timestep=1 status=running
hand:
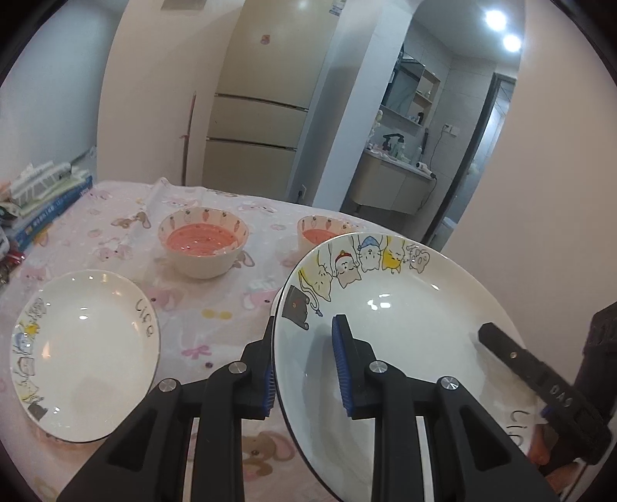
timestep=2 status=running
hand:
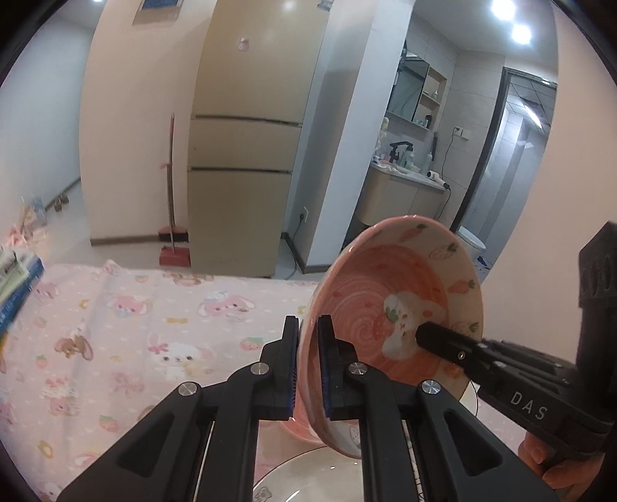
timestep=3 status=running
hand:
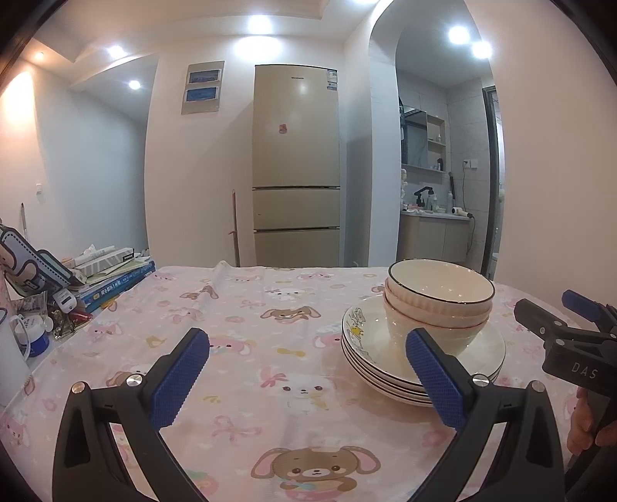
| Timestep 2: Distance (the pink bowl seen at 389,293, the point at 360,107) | 128 cm |
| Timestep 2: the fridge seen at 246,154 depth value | 99 cm |
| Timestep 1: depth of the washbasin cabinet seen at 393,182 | 172 cm |
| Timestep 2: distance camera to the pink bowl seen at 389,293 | 15 cm |
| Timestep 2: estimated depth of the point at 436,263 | 13 cm |
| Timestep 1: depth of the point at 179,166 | 139 cm |
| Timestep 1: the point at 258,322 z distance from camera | 27 cm |
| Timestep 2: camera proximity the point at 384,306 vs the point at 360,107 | the point at 384,306 |
